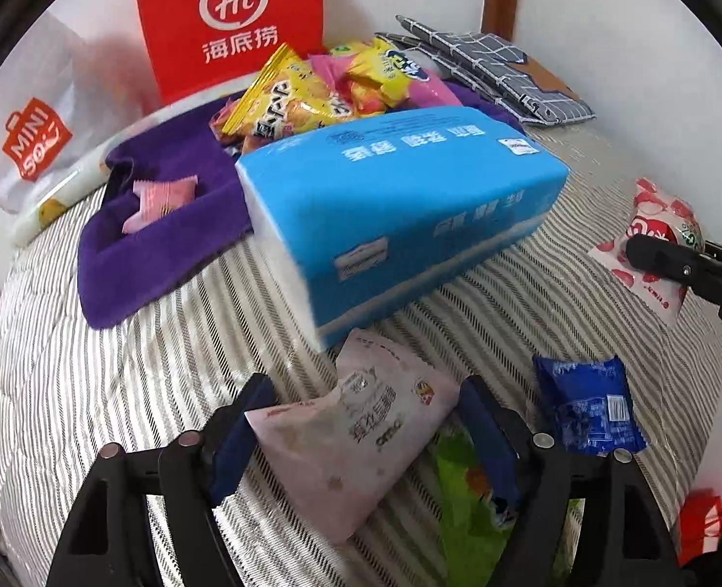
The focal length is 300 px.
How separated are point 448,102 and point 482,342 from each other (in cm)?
16.8

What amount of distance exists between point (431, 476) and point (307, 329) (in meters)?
0.077

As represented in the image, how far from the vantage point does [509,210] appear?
0.402ft

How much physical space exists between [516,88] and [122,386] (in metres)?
0.469

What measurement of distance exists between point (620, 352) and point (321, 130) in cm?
20.2

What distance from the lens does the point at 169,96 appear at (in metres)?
0.260

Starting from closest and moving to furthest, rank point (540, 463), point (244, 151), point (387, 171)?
point (540, 463)
point (387, 171)
point (244, 151)

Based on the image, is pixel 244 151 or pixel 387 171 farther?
pixel 244 151

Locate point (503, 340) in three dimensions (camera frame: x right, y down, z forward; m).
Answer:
(0.067, 0.022, 0.130)

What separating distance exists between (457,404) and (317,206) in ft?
0.301

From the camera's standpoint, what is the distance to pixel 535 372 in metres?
0.120

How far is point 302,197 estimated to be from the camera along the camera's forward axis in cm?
9.9

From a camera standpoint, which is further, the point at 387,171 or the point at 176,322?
the point at 176,322

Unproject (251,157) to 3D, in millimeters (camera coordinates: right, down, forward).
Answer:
(-50, -63, 121)

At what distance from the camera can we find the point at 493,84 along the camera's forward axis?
29.6 centimetres

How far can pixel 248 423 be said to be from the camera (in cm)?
8.6

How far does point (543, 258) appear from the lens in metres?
0.161

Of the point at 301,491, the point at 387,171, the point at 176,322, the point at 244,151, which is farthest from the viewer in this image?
the point at 244,151

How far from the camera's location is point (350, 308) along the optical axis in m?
0.111

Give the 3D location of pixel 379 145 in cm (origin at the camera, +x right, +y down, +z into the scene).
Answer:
(0.8, -6.2, 11.6)

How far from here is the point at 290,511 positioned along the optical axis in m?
0.089

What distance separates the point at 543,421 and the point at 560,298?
0.072 m

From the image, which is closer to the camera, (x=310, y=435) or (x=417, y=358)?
(x=310, y=435)
